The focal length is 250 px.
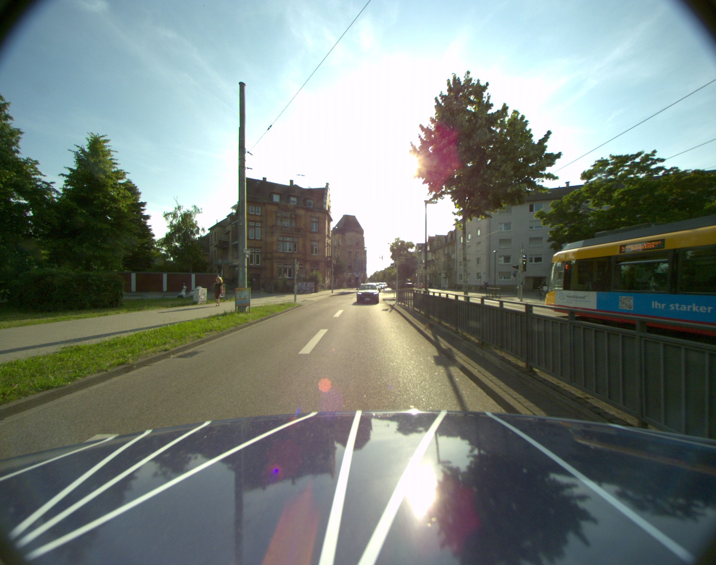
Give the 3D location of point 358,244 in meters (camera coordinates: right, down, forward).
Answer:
(-0.17, -13.11, 79.77)

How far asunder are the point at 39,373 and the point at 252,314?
26.7 ft

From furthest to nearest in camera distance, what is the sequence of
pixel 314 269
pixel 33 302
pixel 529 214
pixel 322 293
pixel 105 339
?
pixel 529 214, pixel 314 269, pixel 322 293, pixel 33 302, pixel 105 339

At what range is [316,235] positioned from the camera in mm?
39707

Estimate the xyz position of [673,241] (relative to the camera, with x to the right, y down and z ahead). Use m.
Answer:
(8.62, -1.19, 6.90)

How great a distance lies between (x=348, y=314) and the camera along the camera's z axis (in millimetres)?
13433

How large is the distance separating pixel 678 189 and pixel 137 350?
38.1 m

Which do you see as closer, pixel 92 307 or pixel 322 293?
pixel 92 307

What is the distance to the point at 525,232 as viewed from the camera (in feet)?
141

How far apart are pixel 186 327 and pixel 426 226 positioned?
31.3 feet

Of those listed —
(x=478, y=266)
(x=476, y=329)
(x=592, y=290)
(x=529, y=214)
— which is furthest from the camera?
(x=478, y=266)

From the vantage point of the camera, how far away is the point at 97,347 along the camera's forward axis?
621 cm

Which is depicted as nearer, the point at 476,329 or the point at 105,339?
the point at 476,329

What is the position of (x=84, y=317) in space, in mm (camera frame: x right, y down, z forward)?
(-11262, 1313, 10299)

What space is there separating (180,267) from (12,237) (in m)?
38.4

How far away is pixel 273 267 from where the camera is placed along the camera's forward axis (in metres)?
35.2

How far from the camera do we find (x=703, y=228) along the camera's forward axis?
6.41 meters

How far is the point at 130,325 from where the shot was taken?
29.1 feet

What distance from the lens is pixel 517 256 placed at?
43439mm

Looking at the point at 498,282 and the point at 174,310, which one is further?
the point at 498,282

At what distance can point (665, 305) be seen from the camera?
23.0 ft

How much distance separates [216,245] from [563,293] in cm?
5380

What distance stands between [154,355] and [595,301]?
45.2 ft
